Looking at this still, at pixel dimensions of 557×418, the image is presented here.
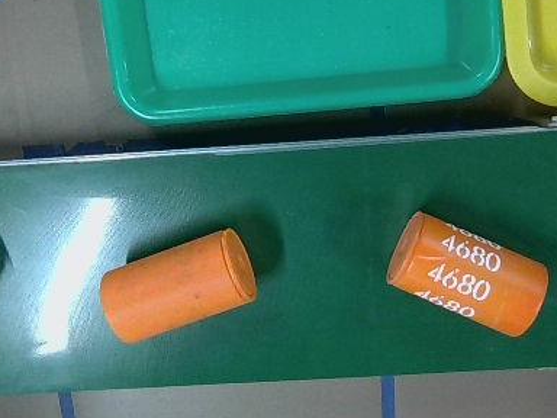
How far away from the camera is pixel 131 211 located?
417 millimetres

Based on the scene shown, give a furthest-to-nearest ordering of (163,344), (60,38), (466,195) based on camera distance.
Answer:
(60,38) → (163,344) → (466,195)

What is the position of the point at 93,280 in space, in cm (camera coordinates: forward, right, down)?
(42.9, -11.5, 4.5)

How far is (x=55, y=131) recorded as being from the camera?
1.573 feet

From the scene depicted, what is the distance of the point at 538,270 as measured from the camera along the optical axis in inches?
14.86

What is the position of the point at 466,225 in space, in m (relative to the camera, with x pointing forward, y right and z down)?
(0.401, 0.113, 0.010)

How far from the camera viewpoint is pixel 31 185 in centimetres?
41.8

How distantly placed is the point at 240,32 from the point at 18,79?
157 mm

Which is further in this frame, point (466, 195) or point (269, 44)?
point (269, 44)

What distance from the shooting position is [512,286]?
1.223 feet

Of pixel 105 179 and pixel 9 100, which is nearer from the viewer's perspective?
pixel 105 179

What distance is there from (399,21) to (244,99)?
114mm

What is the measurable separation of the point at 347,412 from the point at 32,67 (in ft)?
1.100

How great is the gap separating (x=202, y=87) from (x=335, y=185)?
12.4 cm

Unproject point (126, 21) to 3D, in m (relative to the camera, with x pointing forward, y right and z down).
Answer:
(0.442, -0.097, -0.121)

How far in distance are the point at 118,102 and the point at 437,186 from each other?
0.225m

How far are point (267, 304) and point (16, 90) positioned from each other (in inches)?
9.04

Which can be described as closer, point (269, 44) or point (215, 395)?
point (269, 44)

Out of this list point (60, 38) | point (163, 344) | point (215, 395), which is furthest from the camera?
point (215, 395)

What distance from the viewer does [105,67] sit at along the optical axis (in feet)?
1.531

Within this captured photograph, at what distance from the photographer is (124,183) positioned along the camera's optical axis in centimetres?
41.3

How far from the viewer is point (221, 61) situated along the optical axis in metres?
0.456

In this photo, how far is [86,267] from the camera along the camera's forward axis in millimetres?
427
